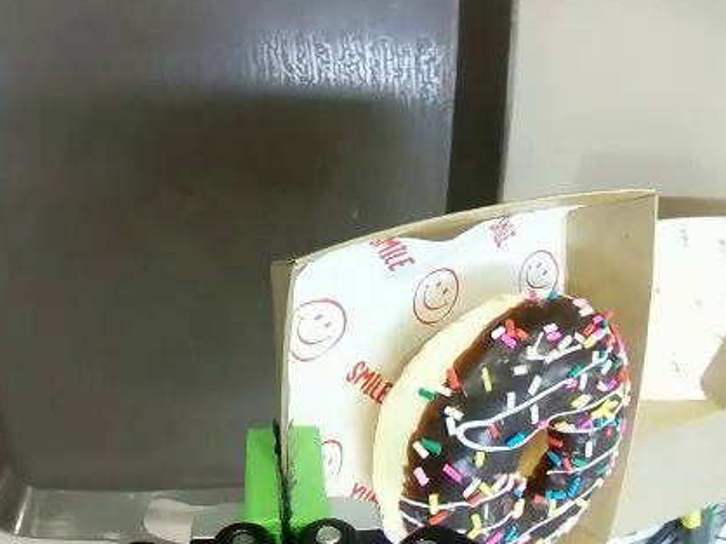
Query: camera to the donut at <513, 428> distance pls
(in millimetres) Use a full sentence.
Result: The camera is separated from the donut at <513, 428> by 167 mm.
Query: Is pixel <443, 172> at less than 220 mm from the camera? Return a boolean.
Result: False
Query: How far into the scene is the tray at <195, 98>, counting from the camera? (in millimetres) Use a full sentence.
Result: The estimated depth of the tray at <195, 98> from the camera is 270 mm.
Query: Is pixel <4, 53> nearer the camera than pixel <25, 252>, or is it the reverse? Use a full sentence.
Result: In the depth comparison of pixel <4, 53> and pixel <25, 252>, the closer one is pixel <4, 53>.
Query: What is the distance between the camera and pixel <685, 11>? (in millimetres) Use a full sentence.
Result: From where the picture was taken, pixel <685, 11> is about 314 mm away.
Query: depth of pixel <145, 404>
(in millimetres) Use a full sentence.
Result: The range from the camera to pixel <145, 404> is 323 mm.
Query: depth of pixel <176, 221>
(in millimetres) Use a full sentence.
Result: Along the camera's viewing axis, pixel <176, 221> is 289 mm out.
